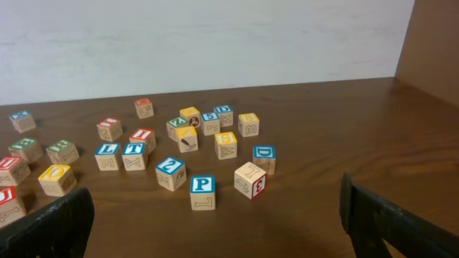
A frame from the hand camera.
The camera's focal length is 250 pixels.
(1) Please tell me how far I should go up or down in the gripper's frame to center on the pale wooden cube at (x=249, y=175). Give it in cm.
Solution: It's 12.0 centimetres down in the gripper's frame.
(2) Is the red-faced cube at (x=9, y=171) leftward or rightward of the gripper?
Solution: It's left for the red-faced cube at (x=9, y=171).
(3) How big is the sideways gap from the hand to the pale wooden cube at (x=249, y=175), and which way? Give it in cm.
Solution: I'd say 4.3 centimetres to the right.
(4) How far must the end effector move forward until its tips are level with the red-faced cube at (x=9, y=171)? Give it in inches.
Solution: About 8.0 inches along the axis.
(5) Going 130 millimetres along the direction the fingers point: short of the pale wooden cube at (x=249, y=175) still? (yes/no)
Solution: Yes.
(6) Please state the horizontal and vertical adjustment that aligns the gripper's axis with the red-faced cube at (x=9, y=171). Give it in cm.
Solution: Shift 28.5 centimetres to the left and 13.2 centimetres down.
